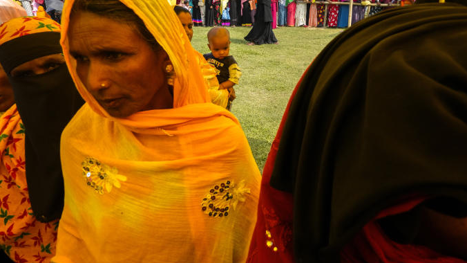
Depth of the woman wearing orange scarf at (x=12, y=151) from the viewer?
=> 90.1 cm
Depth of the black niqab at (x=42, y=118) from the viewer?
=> 88.1 cm
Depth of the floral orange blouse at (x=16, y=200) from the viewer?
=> 90.0 cm
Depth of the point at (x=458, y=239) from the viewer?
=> 44.1 cm
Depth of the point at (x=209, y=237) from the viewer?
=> 74.7 cm
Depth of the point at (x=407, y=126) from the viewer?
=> 39.4 cm
